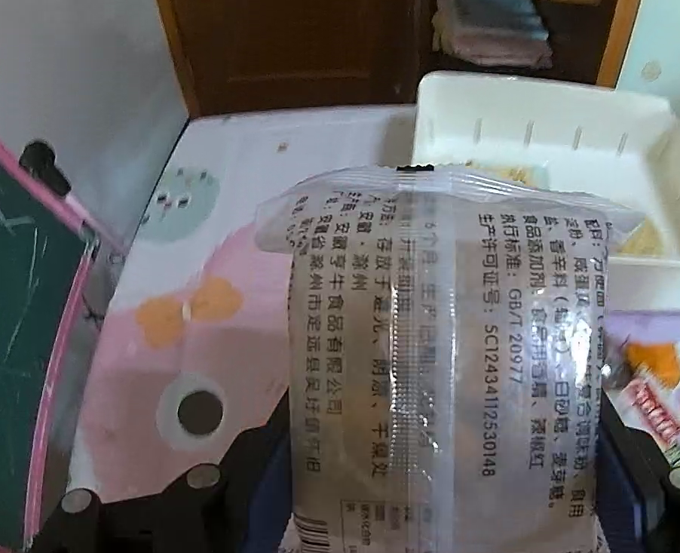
Prompt: Tell me which of point x=613, y=434 and point x=222, y=216 sits nearer to the lens.
Response: point x=613, y=434

Prompt: How far from the camera would you say point x=632, y=486 is?
Response: 6.5 cm

Prompt: Is point x=360, y=67 less than 90 cm out from the lens? True or false?
Response: false

Prompt: From the camera's point of view, is point x=197, y=286 more than 30 cm away? True or false?
Response: true

Prompt: I'd like the distance from the camera to point x=323, y=206.
Response: 10.7 cm

Prompt: Let me know the depth of point x=587, y=519.
Response: 8.1 cm

Prompt: dist point x=587, y=519 to point x=197, y=286?
Response: 40.1 cm

Prompt: How far apart, point to point, are point x=360, y=67 and point x=632, y=486?
Response: 156.6 cm

